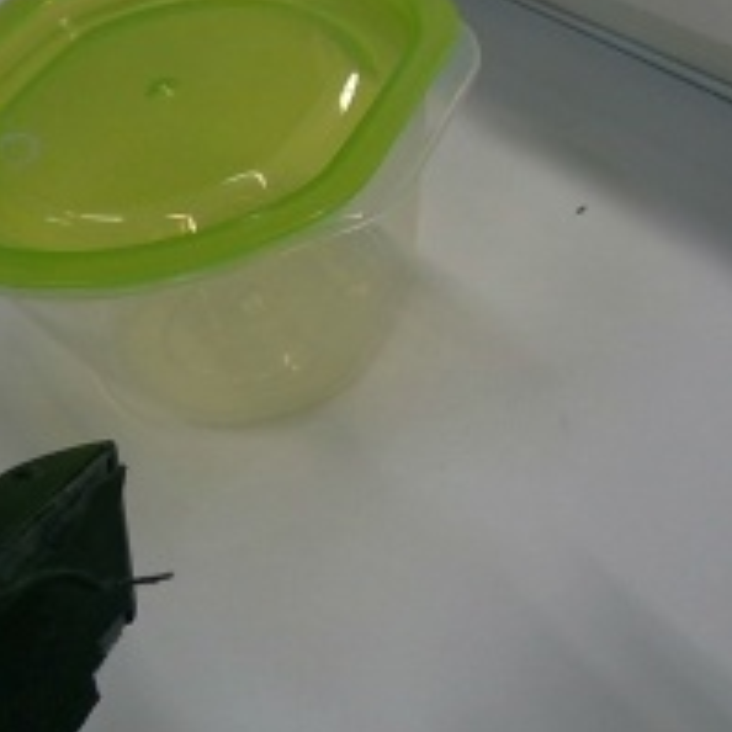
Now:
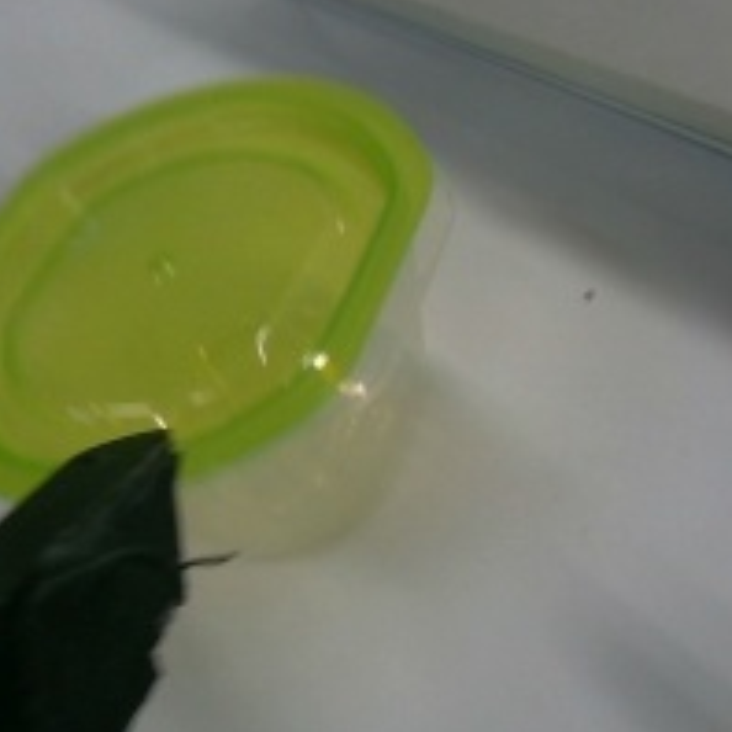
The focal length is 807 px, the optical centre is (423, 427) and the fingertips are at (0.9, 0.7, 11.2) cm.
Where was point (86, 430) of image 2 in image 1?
[59, 230]
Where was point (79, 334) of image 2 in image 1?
[60, 141]
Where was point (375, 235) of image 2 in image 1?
[389, 83]
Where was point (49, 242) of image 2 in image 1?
[37, 59]
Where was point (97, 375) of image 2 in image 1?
[76, 185]
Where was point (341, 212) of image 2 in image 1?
[358, 67]
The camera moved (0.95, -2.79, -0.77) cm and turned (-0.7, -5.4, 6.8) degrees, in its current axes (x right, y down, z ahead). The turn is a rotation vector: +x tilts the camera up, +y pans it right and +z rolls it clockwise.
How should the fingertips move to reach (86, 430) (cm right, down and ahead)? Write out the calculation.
In image 1: (59, 230)
Lens distortion: small
With the camera's turn undone = (59, 230) rotated by (0.7, 5.4, -6.8) degrees = (126, 266)
Shift in y = 266 - 430 = -164 px
Pixels from centre = 266 - 427 = -161 px
Depth = (focal length · move down - pixels from centre · move ahead) / shift = (807 · (-2.79) - (-161) · (-0.77)) / (-164) = (-2251.53 - 123.97) / (-164) = -2375.5 / (-164) = 14.5 cm
Right of the camera = (x - centre x) · depth / focal length = (86 - 423) · 14.5 / 807 = -6.1 cm
Down from the camera = (y - centre y) · depth / focal length = (430 - 427) · 14.5 / 807 = 0.1 cm
Offset = (right, down, depth) - fingertips = (-6.1, 0.1, 14.5) - (0.9, 0.7, 11.2) = (-7.0, -0.6, 3.3) cm
Would the fingertips close on that exact spot? no
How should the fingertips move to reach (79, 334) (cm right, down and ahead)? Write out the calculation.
In image 1: (60, 141)
Lens distortion: small
With the camera's turn undone = (60, 141) rotated by (0.7, 5.4, -6.8) degrees = (116, 180)
Shift in y = 180 - 334 = -154 px
Pixels from centre = 180 - 427 = -247 px
Depth = (focal length · move down - pixels from centre · move ahead) / shift = (807 · (-2.79) - (-247) · (-0.77)) / (-154) = (-2251.53 - 190.19) / (-154) = -2441.72 / (-154) = 15.9 cm
Right of the camera = (x - centre x) · depth / focal length = (79 - 423) · 15.9 / 807 = -6.8 cm
Down from the camera = (y - centre y) · depth / focal length = (334 - 427) · 15.9 / 807 = -1.8 cm
Offset = (right, down, depth) - fingertips = (-6.8, -1.8, 15.9) - (0.9, 0.7, 11.2) = (-7.7, -2.5, 4.7) cm
Would the fingertips close on that exact spot? no
